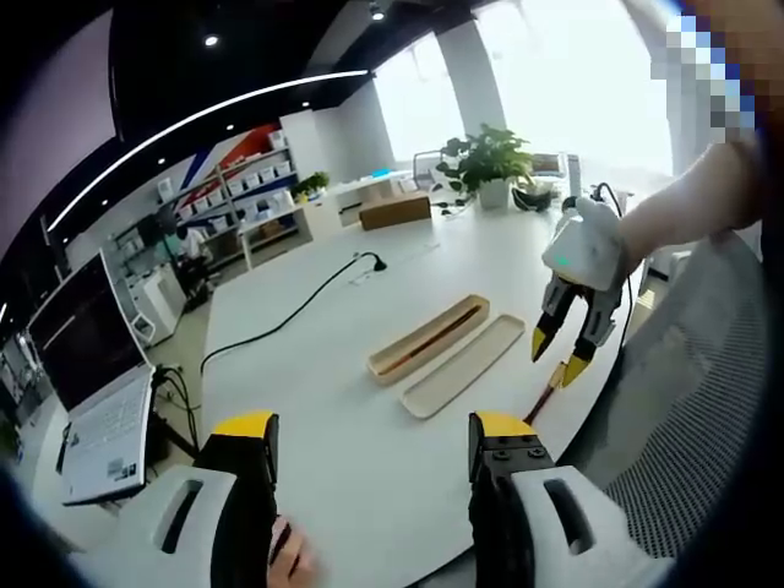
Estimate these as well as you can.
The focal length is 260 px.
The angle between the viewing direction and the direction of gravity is 60 degrees.
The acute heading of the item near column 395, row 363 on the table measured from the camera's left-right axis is 33 degrees.
